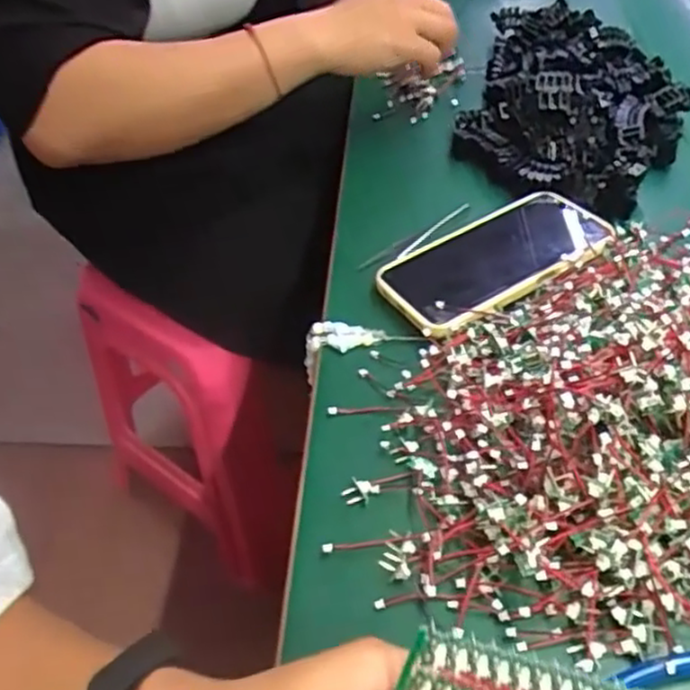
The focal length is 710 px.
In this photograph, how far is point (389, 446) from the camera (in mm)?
421

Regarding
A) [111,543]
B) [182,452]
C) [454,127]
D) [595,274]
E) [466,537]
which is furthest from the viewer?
[182,452]

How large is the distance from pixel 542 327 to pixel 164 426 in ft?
3.348

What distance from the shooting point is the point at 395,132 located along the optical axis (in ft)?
2.251

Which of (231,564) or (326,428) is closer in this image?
(326,428)

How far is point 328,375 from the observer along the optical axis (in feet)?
1.550

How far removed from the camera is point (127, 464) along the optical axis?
1160 mm

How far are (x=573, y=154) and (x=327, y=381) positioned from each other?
28.5cm

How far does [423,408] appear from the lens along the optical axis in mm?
430

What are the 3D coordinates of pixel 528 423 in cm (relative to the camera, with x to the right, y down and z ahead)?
(10.1, 4.3, 38.8)

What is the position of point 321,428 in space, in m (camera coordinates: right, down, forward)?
(-0.015, 0.052, 0.437)

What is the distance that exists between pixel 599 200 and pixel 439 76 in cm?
25.1

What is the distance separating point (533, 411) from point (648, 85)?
0.384m

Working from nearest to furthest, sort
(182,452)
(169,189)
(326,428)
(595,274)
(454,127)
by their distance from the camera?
(326,428), (595,274), (454,127), (169,189), (182,452)

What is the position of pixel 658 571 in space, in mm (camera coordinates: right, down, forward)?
(148, 107, 335)

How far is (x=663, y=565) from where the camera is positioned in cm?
33.7

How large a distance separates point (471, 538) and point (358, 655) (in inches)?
4.63

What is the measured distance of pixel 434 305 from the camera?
48.0 centimetres

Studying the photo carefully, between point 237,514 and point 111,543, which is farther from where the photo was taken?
point 111,543

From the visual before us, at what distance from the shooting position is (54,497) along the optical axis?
1.173 meters

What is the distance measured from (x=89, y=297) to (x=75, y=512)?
0.440m

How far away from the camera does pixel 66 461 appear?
115.7 centimetres

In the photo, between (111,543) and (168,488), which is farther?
(111,543)
